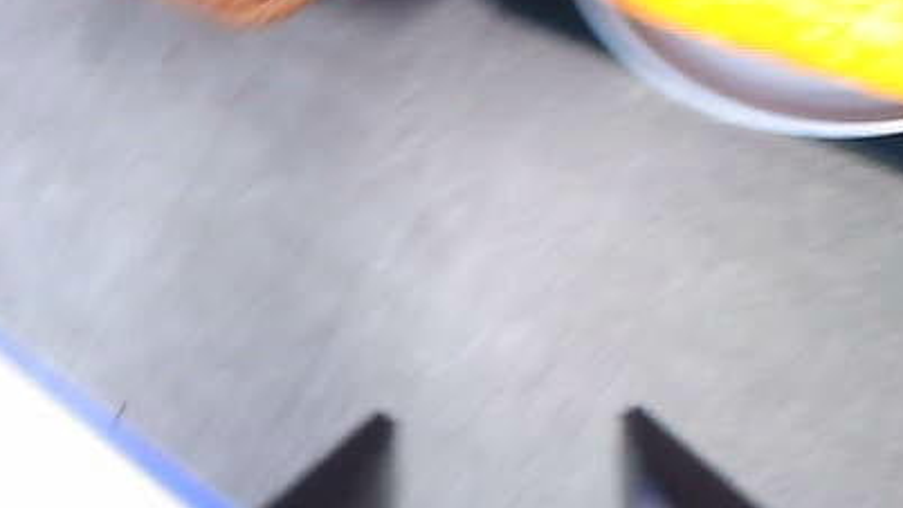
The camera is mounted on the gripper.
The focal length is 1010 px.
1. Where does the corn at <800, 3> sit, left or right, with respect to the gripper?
right
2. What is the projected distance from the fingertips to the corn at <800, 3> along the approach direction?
0.198 meters
